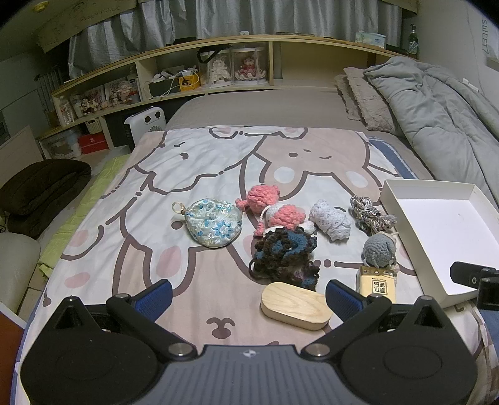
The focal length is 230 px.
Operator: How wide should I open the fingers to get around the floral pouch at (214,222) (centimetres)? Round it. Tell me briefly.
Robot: 9 cm or so.
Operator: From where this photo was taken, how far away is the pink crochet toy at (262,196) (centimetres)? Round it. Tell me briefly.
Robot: It's roughly 38 cm from the lens.
